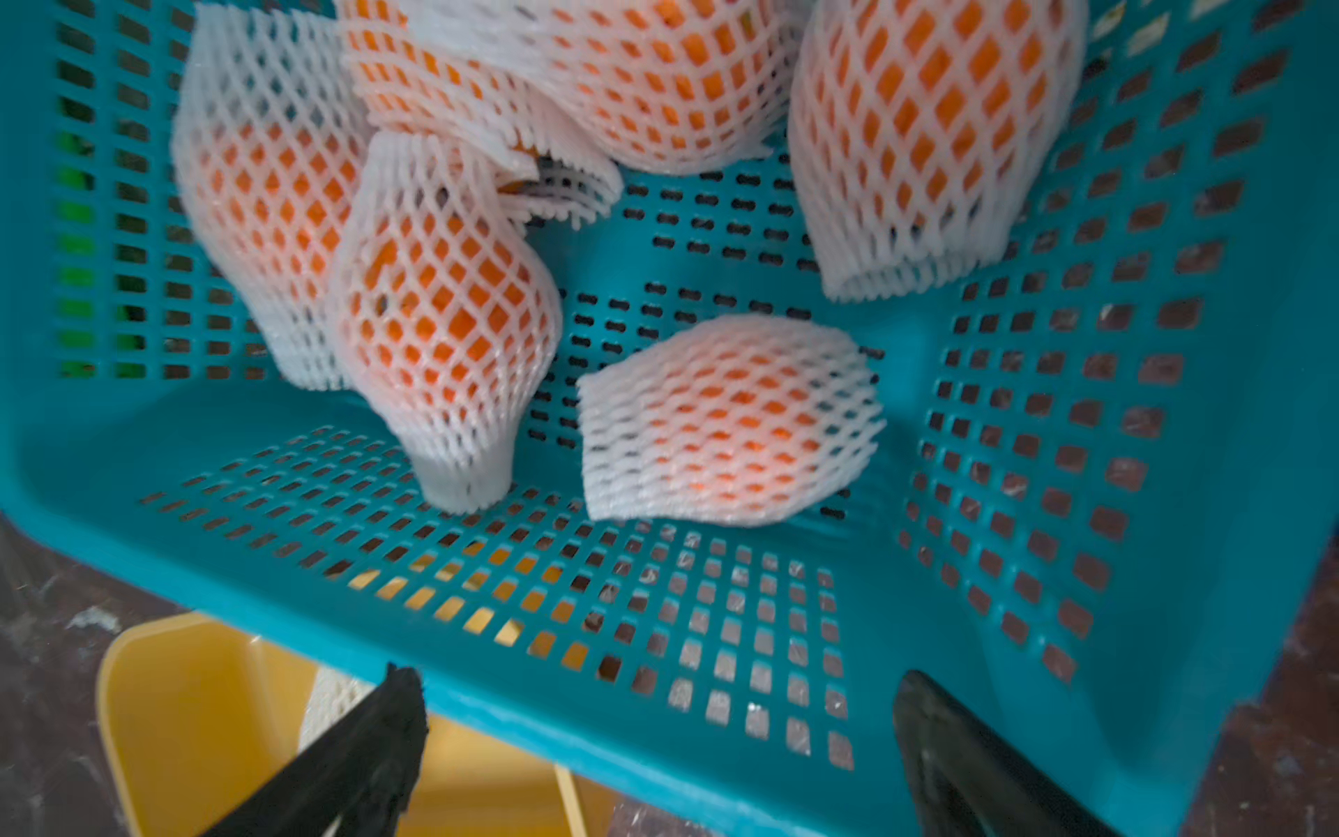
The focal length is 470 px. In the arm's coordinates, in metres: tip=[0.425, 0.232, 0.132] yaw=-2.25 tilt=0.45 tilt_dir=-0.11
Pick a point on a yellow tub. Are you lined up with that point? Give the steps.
Yellow tub: at (202, 692)
Going straight down, the gripper lands at: (717, 541)
Offset right in the picture ≈ -0.278 m
Offset up in the picture ≈ -0.103 m
Picture right, in the arm's axes = (cos(yaw), sin(yaw)) = (cos(-2.25), sin(-2.25)) = (-0.628, -0.778)
Picture up, in the arm's axes = (-sin(yaw), cos(yaw)) = (0.778, -0.628)
Move = offset right × picture right + offset up × picture up = -0.278 × (-0.628, -0.778) + (-0.103) × (0.778, -0.628) = (0.094, 0.281) m
Target = tip + move = (0.425, 0.232) + (0.094, 0.281) = (0.519, 0.513) m
Distance to move = √(0.094² + 0.281²) = 0.296 m
Lined up (within 0.02 m)? 0.296 ≥ 0.02, so no
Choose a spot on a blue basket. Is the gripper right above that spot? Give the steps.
Blue basket: at (1067, 550)
Going straight down, the gripper lands at: (717, 541)
Offset right in the picture ≈ 0.089 m
Offset up in the picture ≈ 0.020 m
Picture right, in the arm's axes = (cos(yaw), sin(yaw)) = (cos(-2.25), sin(-2.25)) = (-0.628, -0.778)
Picture up, in the arm's axes = (-sin(yaw), cos(yaw)) = (0.778, -0.628)
Move = offset right × picture right + offset up × picture up = 0.089 × (-0.628, -0.778) + 0.020 × (0.778, -0.628) = (-0.040, -0.082) m
Target = tip + move = (0.425, 0.232) + (-0.040, -0.082) = (0.385, 0.150) m
Distance to move = √((-0.040)² + (-0.082)²) = 0.091 m
Lined up (within 0.02 m)? 0.091 ≥ 0.02, so no
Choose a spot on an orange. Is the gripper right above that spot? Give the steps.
Orange: at (281, 210)
Going straight down, the gripper lands at: (717, 541)
Offset right in the picture ≈ -0.148 m
Offset up in the picture ≈ 0.112 m
Picture right, in the arm's axes = (cos(yaw), sin(yaw)) = (cos(-2.25), sin(-2.25)) = (-0.628, -0.778)
Picture up, in the arm's axes = (-sin(yaw), cos(yaw)) = (0.778, -0.628)
Move = offset right × picture right + offset up × picture up = -0.148 × (-0.628, -0.778) + 0.112 × (0.778, -0.628) = (0.180, 0.045) m
Target = tip + move = (0.425, 0.232) + (0.180, 0.045) = (0.605, 0.277) m
Distance to move = √(0.180² + 0.045²) = 0.186 m
Lined up (within 0.02 m)? 0.186 ≥ 0.02, so no
